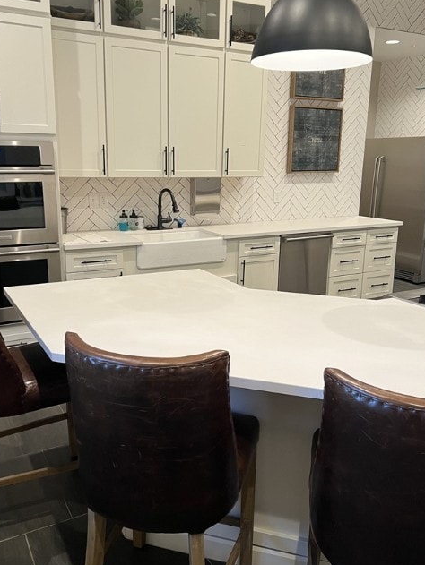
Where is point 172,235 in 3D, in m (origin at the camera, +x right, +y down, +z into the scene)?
(-0.33, -0.40, 4.01)

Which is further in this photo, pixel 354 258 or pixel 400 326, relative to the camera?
pixel 354 258

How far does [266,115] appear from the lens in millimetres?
4444

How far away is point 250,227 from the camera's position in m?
4.32

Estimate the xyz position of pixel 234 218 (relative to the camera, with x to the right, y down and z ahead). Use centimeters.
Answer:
(21, -63, 465)

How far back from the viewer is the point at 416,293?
2.48 metres

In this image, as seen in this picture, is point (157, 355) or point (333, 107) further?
point (333, 107)

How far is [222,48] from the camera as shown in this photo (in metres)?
3.80

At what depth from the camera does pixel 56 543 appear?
1.89 metres

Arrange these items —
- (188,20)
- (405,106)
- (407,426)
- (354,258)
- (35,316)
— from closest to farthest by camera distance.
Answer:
(407,426) → (35,316) → (188,20) → (354,258) → (405,106)

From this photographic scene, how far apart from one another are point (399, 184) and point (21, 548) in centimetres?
578

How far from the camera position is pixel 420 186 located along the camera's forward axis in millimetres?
5887

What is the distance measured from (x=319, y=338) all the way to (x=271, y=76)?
3629 millimetres

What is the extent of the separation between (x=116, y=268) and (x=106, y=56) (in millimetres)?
1503

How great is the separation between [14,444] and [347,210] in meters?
4.24

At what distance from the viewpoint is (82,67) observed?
3.31 meters

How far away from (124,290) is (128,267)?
1.45m

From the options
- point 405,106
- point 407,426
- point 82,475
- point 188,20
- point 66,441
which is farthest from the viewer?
point 405,106

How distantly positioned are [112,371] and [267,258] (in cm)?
315

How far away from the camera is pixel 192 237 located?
163 inches

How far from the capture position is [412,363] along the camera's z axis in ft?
4.60

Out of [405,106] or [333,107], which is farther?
[405,106]

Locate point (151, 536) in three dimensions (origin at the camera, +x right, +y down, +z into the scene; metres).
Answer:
(-0.24, 0.99, 1.88)
